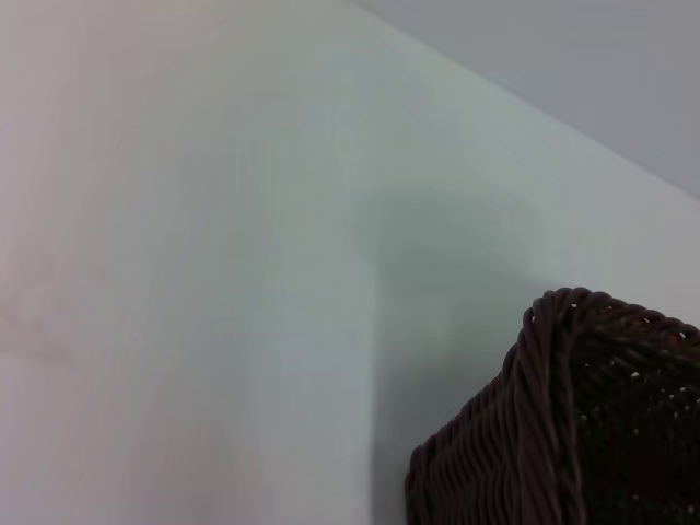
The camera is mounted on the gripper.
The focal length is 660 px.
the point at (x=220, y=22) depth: 37.2cm
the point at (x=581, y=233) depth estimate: 46.0cm
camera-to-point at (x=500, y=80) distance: 45.8cm
